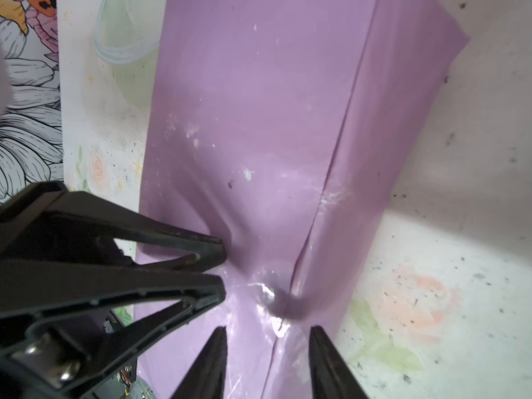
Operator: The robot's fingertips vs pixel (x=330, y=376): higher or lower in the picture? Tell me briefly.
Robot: In the picture, the robot's fingertips appear higher than pixel (x=330, y=376).
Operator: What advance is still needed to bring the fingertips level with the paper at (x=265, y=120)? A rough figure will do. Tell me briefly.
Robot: I'd say 39mm.
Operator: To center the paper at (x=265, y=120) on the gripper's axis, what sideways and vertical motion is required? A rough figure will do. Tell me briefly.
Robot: Just 0mm to the right and 77mm up.
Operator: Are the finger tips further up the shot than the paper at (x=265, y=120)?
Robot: No.
